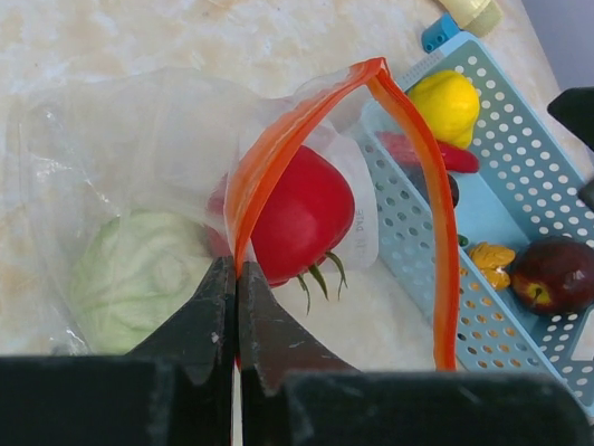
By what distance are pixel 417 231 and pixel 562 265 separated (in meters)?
0.18

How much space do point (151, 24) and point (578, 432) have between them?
427 millimetres

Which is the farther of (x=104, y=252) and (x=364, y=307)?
(x=364, y=307)

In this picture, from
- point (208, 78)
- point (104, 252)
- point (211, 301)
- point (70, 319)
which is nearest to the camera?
point (211, 301)

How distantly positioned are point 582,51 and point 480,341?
560 millimetres

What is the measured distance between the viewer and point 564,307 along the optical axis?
1.607 feet

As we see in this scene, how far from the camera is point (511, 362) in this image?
1.346 feet

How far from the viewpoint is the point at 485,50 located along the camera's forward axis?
488mm

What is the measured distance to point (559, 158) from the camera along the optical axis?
0.50 m

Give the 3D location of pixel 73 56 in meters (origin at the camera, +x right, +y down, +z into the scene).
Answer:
(-0.170, -0.127, 0.345)

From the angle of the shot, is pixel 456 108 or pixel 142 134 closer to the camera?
pixel 142 134

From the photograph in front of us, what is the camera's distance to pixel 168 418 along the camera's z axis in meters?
0.03

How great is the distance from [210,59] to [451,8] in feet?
1.19

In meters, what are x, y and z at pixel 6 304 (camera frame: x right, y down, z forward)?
(-0.176, 0.050, 0.272)

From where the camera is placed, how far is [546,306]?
0.49 meters

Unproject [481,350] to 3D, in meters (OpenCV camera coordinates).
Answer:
(0.152, 0.106, 0.427)

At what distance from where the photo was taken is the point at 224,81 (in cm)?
41.2

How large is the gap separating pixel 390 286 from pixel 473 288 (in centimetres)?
7.6

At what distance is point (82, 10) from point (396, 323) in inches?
14.53

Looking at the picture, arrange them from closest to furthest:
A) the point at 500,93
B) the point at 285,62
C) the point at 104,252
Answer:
the point at 104,252, the point at 285,62, the point at 500,93

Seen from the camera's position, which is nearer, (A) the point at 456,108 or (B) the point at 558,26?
(A) the point at 456,108

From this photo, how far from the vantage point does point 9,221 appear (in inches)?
11.29

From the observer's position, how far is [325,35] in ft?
1.66
